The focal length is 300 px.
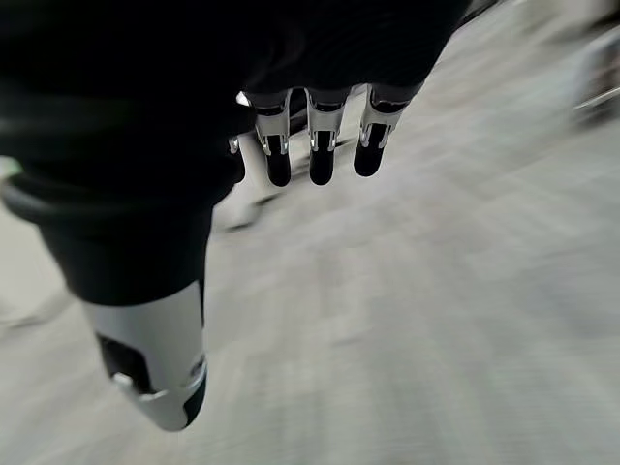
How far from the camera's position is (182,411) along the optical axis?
9.6cm

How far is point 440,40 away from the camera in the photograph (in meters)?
0.08

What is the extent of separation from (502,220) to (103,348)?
1.03 metres

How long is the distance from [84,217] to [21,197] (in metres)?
0.01

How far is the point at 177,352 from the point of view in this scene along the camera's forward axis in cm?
8.3

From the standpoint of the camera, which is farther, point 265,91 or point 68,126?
point 265,91

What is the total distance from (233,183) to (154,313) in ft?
0.12

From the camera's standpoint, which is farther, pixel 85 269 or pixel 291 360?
pixel 291 360

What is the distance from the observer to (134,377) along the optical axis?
81mm

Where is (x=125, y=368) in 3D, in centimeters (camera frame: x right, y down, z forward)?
(-4.4, 3.2, 8.0)

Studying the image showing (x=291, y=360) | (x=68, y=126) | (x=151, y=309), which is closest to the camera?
(x=68, y=126)

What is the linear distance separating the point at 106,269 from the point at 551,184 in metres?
1.16

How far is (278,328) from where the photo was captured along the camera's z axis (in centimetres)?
96.4

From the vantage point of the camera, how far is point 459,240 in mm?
882

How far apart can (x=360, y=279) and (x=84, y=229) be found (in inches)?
36.59

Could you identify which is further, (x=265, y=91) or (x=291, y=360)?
(x=291, y=360)

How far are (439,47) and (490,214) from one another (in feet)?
3.21

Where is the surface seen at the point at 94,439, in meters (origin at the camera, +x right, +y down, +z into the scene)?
(-0.557, 0.535, 0.846)

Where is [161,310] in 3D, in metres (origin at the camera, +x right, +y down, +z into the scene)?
(-0.031, 0.015, 0.071)

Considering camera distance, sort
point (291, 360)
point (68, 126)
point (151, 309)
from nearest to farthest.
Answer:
point (68, 126)
point (151, 309)
point (291, 360)

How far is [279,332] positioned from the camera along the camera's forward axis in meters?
0.94

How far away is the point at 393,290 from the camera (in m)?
0.86

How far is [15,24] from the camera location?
0.142 feet
